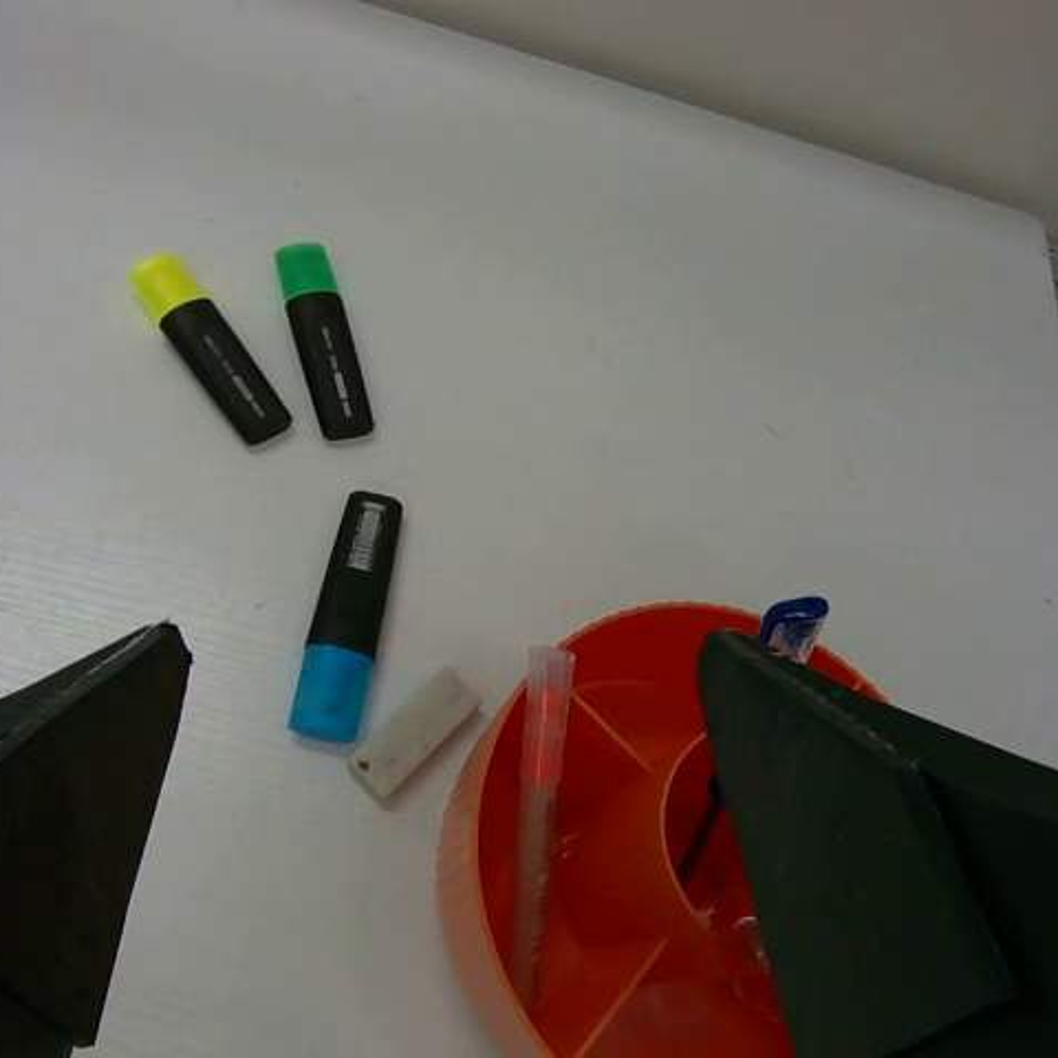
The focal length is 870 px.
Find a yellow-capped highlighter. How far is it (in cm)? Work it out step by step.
Location: (175, 303)
Edge pixels: (188, 363), (233, 331)
Apparent size = √((233 - 188)² + (363 - 331)²) = 55 px
Physical size ≈ 2.5 cm
Depth = focal length × physical size / apparent size = 870 × 2.5 / 55 = 39.5 cm
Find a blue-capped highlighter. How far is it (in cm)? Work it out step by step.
Location: (342, 640)
Edge pixels: (315, 609), (382, 624)
Apparent size = √((382 - 315)² + (624 - 609)²) = 69 px
Physical size ≈ 2.6 cm
Depth = focal length × physical size / apparent size = 870 × 2.6 / 69 = 32.8 cm
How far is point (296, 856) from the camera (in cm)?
30.5
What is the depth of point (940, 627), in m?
0.40
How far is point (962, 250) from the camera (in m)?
0.53
